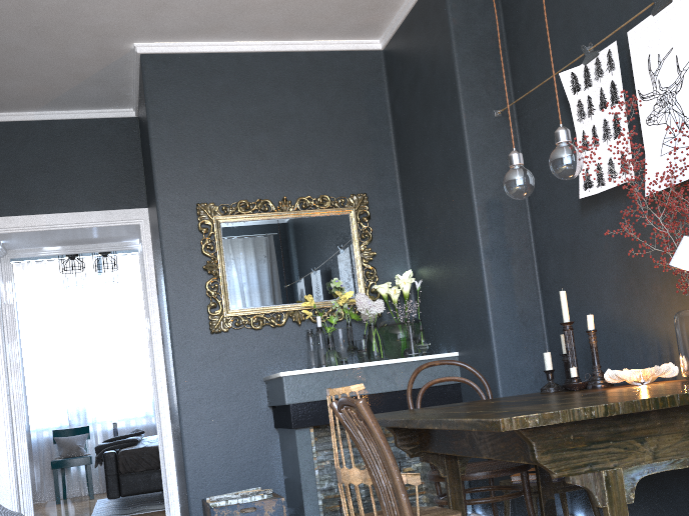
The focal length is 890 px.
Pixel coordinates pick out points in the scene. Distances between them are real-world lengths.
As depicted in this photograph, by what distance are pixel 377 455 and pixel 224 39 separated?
144 inches

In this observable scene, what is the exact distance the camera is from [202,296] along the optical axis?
5196mm

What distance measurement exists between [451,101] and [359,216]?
1.07 metres

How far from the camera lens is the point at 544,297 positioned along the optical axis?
14.7 feet

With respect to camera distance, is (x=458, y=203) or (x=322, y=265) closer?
(x=458, y=203)

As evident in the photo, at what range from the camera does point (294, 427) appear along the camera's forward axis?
4603 millimetres

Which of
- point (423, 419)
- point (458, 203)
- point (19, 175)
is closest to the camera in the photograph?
point (423, 419)

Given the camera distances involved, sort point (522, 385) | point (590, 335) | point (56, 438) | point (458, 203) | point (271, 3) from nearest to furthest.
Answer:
point (590, 335) < point (522, 385) < point (458, 203) < point (271, 3) < point (56, 438)

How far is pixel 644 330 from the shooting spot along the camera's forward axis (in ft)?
11.9

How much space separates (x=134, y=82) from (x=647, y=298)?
3.70m

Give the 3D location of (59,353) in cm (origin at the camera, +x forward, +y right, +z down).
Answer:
(1038, -331, 112)

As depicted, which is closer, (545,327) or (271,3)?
(545,327)

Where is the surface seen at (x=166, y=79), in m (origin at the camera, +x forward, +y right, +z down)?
(5.37, -1.05, -1.05)

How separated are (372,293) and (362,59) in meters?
1.49

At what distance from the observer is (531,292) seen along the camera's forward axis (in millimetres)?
4491

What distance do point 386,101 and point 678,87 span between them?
106 inches

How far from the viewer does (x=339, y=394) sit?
3.00m

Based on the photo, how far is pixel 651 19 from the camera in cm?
330

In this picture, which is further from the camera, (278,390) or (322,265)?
(322,265)

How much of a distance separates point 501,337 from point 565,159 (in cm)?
171

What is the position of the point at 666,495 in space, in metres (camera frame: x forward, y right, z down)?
(3.54, 1.32, 0.97)

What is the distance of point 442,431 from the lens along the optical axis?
3.15 metres

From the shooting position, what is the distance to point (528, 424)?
205cm
